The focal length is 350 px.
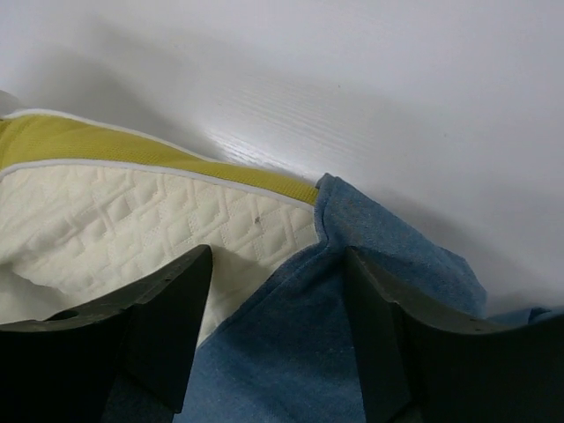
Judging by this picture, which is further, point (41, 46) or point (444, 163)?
point (41, 46)

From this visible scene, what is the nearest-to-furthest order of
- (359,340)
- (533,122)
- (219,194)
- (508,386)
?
(508,386), (359,340), (219,194), (533,122)

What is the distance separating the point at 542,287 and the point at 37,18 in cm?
57.7

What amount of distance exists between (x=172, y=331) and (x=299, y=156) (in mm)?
241

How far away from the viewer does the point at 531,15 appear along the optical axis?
0.274m

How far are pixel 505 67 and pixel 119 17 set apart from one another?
37.8cm

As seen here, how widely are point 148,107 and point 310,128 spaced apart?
0.174 metres

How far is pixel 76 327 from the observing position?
6.0 cm

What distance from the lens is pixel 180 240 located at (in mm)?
160

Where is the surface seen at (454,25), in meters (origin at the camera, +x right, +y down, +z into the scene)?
(0.138, -0.154, 0.287)

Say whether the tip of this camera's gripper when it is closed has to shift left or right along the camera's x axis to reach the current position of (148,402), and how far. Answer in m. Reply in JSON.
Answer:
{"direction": "left", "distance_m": 0.028}

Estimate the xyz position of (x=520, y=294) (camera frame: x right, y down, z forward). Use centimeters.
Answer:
(18.7, 7.0, 27.8)

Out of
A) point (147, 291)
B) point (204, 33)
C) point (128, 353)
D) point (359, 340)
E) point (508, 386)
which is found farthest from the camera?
point (204, 33)

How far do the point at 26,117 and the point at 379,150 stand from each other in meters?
0.253

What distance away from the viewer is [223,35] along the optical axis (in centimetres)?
33.5

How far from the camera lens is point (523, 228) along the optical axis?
27.6 cm

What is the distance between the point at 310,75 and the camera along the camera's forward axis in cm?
31.6

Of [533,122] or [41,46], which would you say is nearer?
[533,122]

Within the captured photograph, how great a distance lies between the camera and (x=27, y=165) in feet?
0.600

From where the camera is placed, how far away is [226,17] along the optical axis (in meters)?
0.334

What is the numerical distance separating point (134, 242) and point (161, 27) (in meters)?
0.280

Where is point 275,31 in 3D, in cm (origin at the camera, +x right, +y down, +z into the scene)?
(-1.4, -16.7, 32.4)

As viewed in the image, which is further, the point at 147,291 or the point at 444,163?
the point at 444,163

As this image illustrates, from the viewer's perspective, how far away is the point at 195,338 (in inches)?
4.88

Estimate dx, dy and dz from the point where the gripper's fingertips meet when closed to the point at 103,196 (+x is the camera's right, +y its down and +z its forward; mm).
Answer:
(-86, -25, 20)

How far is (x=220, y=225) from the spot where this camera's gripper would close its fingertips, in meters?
0.028

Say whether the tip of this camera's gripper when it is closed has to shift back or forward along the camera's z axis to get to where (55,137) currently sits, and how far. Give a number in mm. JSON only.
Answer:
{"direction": "forward", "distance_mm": 36}
